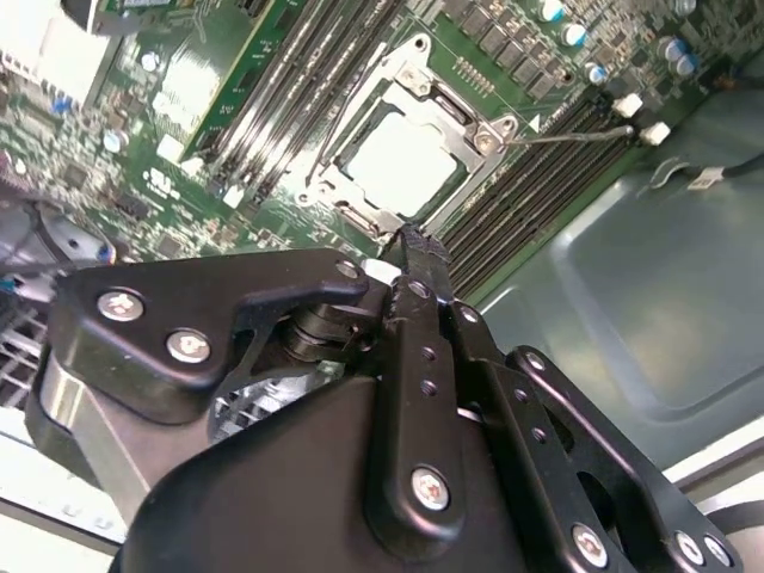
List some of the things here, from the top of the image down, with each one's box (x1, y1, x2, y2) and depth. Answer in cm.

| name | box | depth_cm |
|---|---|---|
| green motherboard | [0, 0, 764, 302] | 20.9 |
| black cable | [671, 153, 764, 180] | 17.8 |
| black cable | [37, 215, 70, 261] | 26.5 |

